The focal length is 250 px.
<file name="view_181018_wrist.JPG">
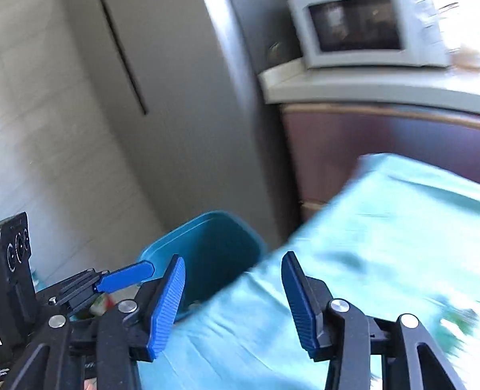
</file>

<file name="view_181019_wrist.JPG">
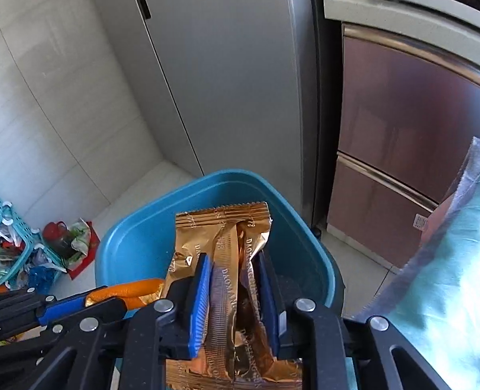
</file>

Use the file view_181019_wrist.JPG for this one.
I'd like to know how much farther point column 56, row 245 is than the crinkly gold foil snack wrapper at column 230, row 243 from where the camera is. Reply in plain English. The front-to-back separation from the crinkly gold foil snack wrapper at column 230, row 243 back to point column 56, row 245 is 811 millimeters.
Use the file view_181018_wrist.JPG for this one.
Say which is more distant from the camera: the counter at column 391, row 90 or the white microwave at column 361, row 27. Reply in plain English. Of the counter at column 391, row 90 and the white microwave at column 361, row 27, the camera is farther from the white microwave.
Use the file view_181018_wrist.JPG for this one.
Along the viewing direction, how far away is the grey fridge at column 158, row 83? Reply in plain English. Looking through the camera, the grey fridge at column 158, row 83 is about 699 millimeters away.
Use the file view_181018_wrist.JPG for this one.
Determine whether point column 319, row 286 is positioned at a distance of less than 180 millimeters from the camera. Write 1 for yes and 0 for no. 1
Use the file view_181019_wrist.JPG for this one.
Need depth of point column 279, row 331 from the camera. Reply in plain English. From where the picture was taken, point column 279, row 331 is about 69 millimeters away.
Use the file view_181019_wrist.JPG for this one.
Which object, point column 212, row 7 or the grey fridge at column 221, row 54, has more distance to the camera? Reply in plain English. Of point column 212, row 7 and the grey fridge at column 221, row 54, the more distant from the viewpoint is the grey fridge at column 221, row 54.
